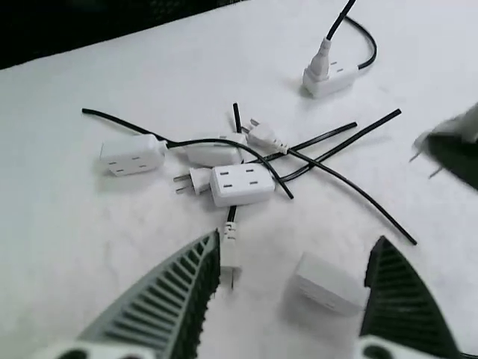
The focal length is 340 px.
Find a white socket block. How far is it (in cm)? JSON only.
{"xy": [328, 284], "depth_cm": 21.9}
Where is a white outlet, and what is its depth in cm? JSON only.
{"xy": [243, 185], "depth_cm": 26.4}
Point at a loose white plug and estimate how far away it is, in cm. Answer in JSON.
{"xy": [230, 259], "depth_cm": 25.2}
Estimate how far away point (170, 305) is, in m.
0.091
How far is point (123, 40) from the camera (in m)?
0.417
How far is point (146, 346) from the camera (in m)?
0.079
